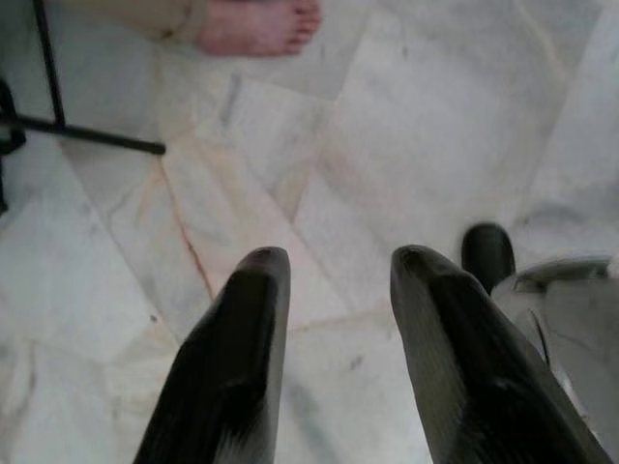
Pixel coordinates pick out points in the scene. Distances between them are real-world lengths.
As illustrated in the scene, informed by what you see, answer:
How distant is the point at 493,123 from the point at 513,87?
0.195ft

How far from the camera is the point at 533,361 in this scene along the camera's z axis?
61mm

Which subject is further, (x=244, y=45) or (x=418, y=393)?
(x=244, y=45)

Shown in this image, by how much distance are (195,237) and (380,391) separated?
42.4 centimetres

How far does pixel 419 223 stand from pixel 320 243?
0.165 m

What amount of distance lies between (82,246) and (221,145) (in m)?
0.379

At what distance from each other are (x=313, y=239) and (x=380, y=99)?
0.843ft

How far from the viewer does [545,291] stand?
0.283 metres

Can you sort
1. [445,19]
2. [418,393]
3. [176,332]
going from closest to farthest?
[418,393], [445,19], [176,332]

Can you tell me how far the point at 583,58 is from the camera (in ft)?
1.851

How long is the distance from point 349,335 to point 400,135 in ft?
1.106

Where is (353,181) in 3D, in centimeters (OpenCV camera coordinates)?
(6.8, -8.1, 65.4)

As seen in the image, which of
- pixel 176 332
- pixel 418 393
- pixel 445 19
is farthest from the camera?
pixel 176 332

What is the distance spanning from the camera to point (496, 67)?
0.595m

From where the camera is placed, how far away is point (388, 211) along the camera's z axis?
63.5 centimetres

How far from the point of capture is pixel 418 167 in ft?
2.045

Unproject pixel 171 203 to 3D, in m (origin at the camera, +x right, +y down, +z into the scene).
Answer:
(-0.273, -0.051, 0.758)

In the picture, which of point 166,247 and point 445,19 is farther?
point 166,247

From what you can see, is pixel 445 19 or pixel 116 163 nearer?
pixel 445 19

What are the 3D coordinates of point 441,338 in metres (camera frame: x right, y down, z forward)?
(0.022, 0.019, 0.067)

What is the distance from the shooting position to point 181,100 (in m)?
0.767

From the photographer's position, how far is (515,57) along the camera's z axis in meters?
0.589

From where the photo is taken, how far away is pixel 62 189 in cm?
84.1
